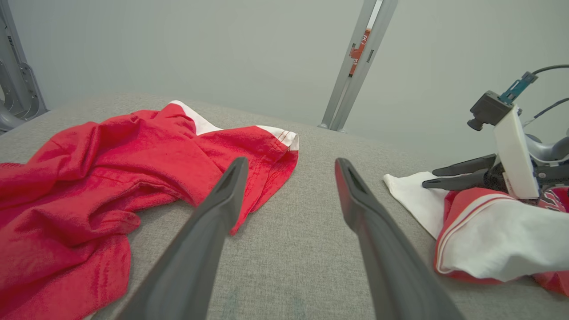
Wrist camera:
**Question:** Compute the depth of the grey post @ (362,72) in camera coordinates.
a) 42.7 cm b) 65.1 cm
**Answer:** b

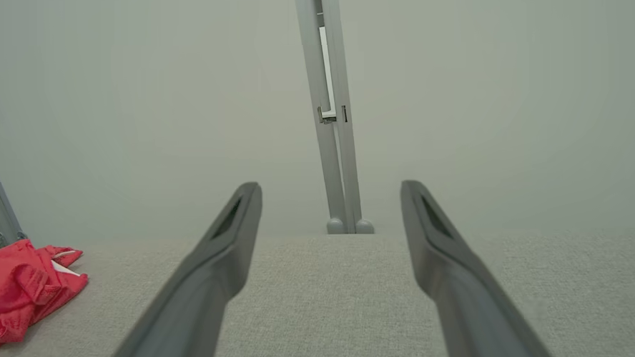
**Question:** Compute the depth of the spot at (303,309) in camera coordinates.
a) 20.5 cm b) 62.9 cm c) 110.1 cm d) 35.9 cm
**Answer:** d

